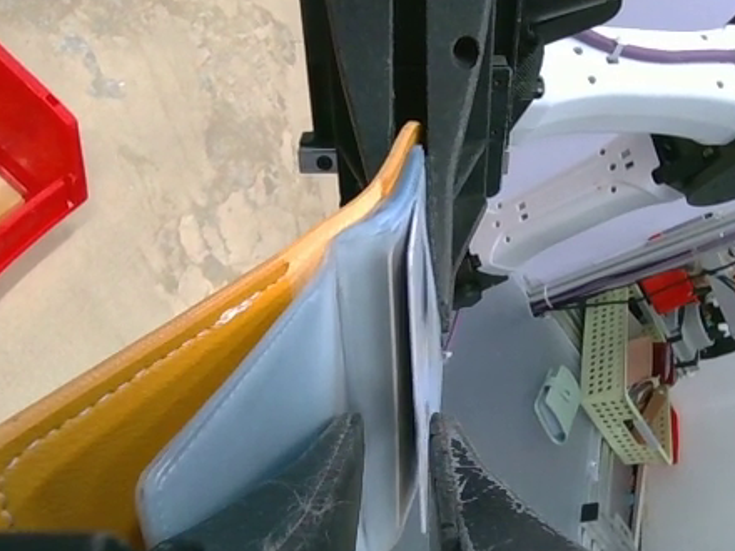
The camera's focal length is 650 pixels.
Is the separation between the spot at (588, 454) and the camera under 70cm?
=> no
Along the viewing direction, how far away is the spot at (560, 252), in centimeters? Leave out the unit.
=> 98.5
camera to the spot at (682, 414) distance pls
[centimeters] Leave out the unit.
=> 328.7
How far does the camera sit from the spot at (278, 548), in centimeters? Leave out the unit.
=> 7.3
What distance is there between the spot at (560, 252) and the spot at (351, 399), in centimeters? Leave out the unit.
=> 89.8
